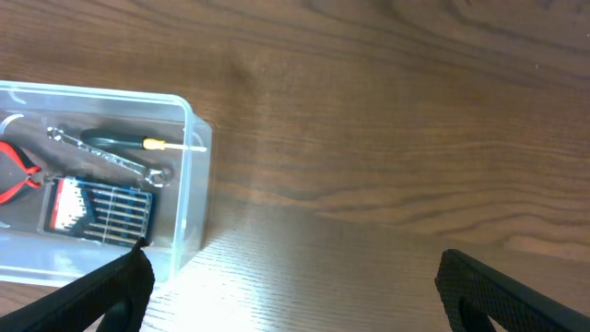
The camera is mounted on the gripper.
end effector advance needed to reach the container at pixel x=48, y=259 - 20.4 centimetres
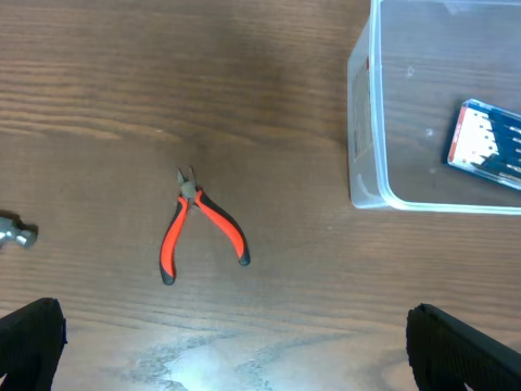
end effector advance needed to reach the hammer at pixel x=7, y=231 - 20.0 centimetres
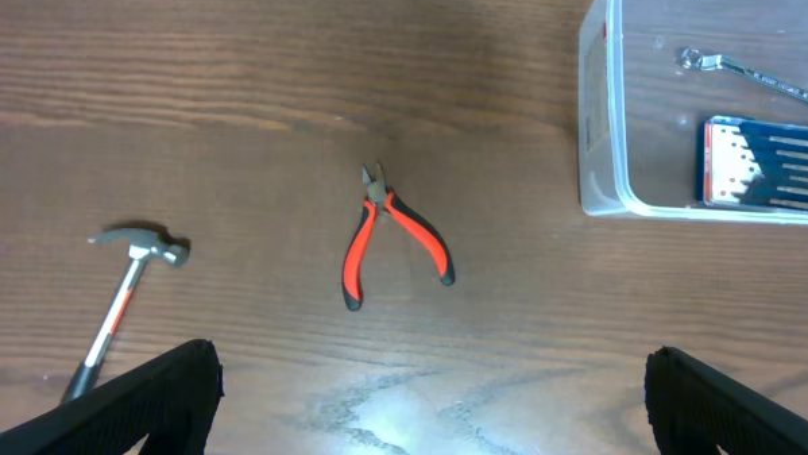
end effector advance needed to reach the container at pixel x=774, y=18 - 33.4 centimetres
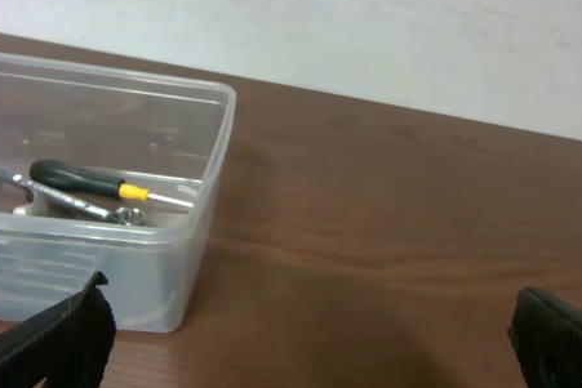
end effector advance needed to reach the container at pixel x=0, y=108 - 28.6 centimetres
